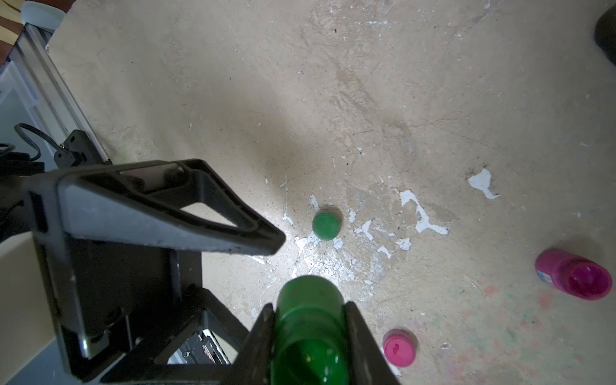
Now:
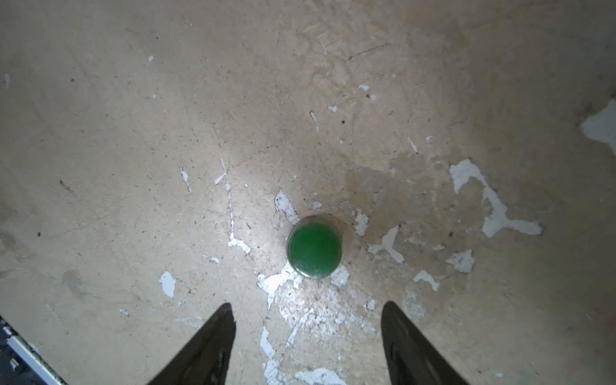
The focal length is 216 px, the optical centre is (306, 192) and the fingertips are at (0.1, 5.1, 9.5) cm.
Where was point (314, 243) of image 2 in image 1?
[326, 221]
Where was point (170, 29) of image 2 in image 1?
[270, 112]
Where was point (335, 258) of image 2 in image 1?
[336, 231]
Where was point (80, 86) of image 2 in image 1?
[223, 132]
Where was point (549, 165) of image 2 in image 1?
[451, 198]
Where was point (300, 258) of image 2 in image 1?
[318, 228]
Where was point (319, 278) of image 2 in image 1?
[327, 242]
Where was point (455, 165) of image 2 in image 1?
[402, 192]
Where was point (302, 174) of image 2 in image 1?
[324, 187]
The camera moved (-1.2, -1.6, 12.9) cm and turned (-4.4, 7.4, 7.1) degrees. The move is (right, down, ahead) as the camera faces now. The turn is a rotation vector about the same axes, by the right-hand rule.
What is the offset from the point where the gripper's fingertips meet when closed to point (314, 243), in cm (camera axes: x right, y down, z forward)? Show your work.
In image 1: (326, 221)
Lens distortion: small
With the camera's turn undone = (326, 221) rotated by (4.4, -7.4, -7.1) degrees = (300, 203)
Shift in y = 203 - 243 = -40 px
Pixels from centre = 203 - 192 = 11 px
Depth = (focal length * move down - pixels from centre * move ahead) / shift = (216 * (-1.6) - 11 * 12.9) / (-40) = (-345.6 - 141.9) / (-40) = -487.5 / (-40) = 12.2 cm
Right of the camera ~ 0.5 cm
Down from the camera ~ 2.7 cm
Offset = (right, down, depth) - fingertips = (0.5, 2.7, 12.2) - (0.1, 5.1, 9.5) = (0.4, -2.4, 2.7) cm
Is that point where the fingertips would close? no
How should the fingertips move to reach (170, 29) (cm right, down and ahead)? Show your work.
In image 1: (270, 112)
Lens distortion: small
With the camera's turn undone = (270, 112) rotated by (4.4, -7.4, -7.1) degrees = (227, 97)
Shift in y = 97 - 29 = 68 px
Pixels from centre = 97 - 192 = -95 px
Depth = (focal length * move down - pixels from centre * move ahead) / shift = (216 * (-1.6) - (-95) * 12.9) / 68 = (-345.6 - (-1225.5)) / 68 = 879.9 / 68 = 12.9 cm
Right of the camera ~ -8.1 cm
Down from the camera ~ -9.0 cm
Offset = (right, down, depth) - fingertips = (-8.1, -9.0, 12.9) - (0.1, 5.1, 9.5) = (-8.2, -14.1, 3.4) cm
Is that point where the fingertips would close? no
